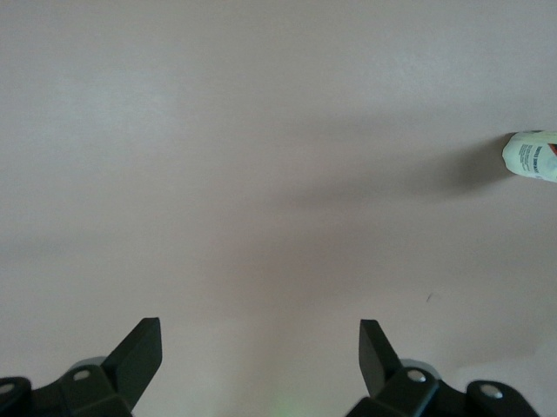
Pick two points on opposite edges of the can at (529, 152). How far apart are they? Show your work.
Real size ≈ 7.3 cm
Endpoints: (529, 131), (529, 177)
Size in pixels = 177 − 131 = 46 px
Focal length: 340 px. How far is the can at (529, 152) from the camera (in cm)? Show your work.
Distance = focal length × real size ÷ size in pixels = 340 × 7.3 ÷ 46 = 54.0 cm
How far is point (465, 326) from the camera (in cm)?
66.0
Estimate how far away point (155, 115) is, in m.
0.486
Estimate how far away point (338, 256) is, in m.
0.585
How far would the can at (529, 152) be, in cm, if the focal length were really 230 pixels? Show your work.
Distance = focal length × real size ÷ size in pixels = 230 × 7.3 ÷ 46 = 36.5 cm
